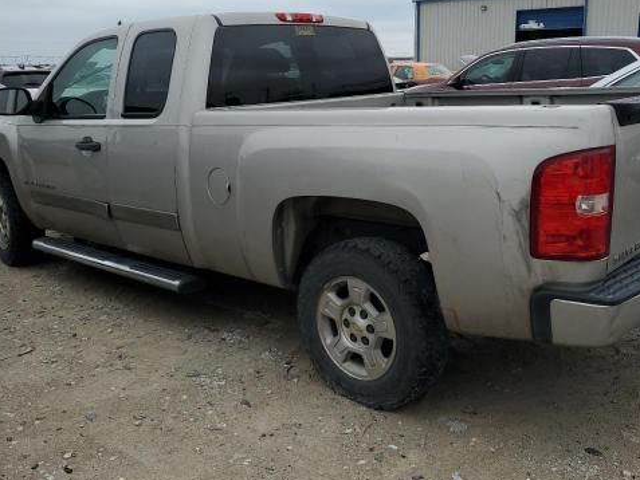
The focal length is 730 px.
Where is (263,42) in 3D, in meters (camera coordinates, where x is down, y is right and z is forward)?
(-1.16, -0.33, 4.24)

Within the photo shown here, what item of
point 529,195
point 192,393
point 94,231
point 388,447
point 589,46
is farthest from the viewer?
point 589,46

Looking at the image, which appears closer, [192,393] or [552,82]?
[192,393]

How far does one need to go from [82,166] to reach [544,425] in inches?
126

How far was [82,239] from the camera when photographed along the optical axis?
5.36m

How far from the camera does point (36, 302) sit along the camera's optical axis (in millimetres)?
5220

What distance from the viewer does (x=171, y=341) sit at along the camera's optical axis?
14.4ft

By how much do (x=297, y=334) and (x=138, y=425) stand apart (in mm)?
1239

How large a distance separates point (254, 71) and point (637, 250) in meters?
2.32

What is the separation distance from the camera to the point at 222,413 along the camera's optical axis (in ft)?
11.5

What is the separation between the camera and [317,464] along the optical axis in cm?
306

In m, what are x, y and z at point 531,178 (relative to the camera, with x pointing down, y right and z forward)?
(-0.22, 0.76, 2.59)

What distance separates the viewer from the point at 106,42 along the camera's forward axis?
186 inches

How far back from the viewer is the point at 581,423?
10.8 feet

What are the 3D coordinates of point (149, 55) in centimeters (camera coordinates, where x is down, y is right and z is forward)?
(-110, -101, 433)

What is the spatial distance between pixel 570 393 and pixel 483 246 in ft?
4.06

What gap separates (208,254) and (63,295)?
1813mm

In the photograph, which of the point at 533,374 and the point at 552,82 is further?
the point at 552,82

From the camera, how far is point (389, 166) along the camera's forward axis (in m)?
2.99

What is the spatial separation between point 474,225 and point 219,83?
1.87 meters

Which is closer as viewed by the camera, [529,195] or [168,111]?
[529,195]

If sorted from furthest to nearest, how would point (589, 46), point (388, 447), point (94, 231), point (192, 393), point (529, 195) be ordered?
point (589, 46)
point (94, 231)
point (192, 393)
point (388, 447)
point (529, 195)

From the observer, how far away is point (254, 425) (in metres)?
3.39
